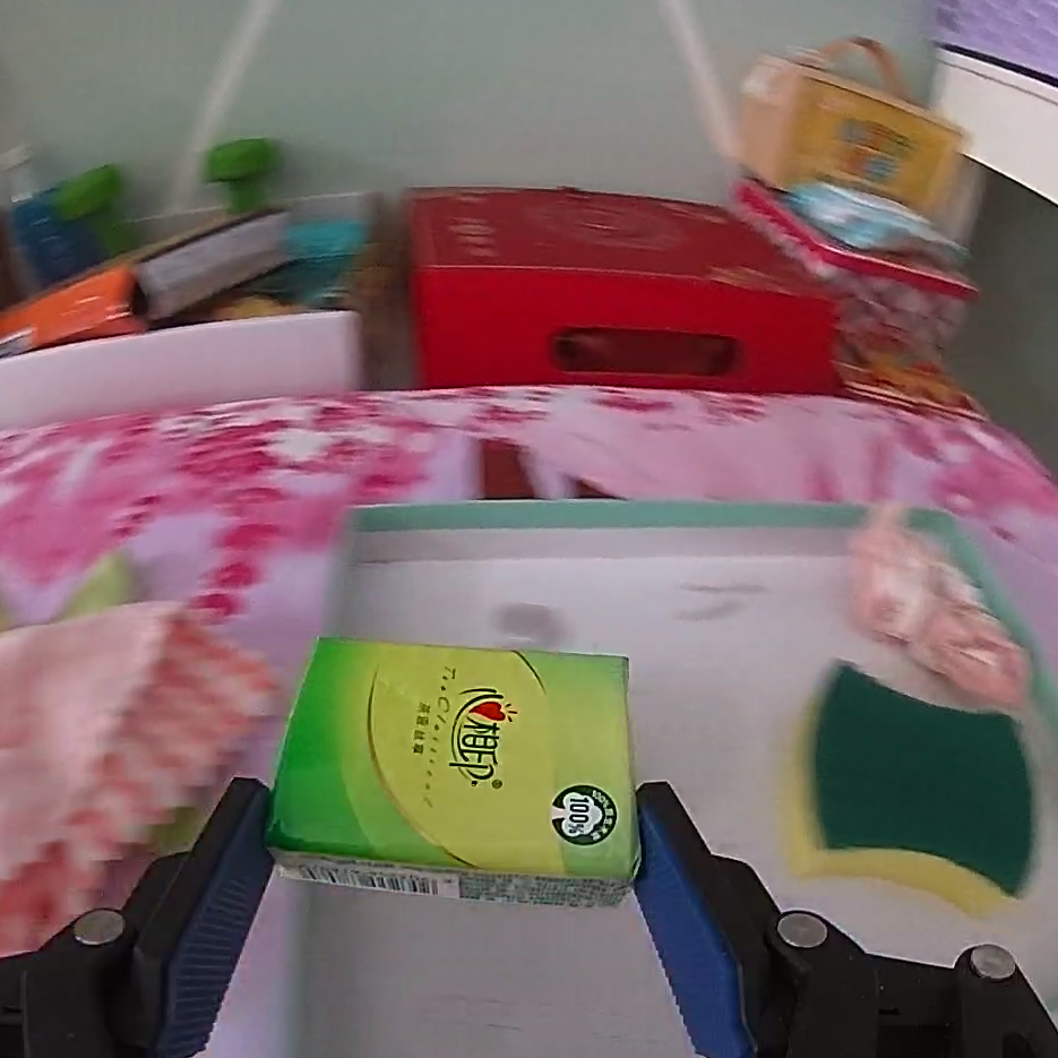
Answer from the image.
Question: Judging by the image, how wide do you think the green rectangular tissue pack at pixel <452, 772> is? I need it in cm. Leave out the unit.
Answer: 6.1

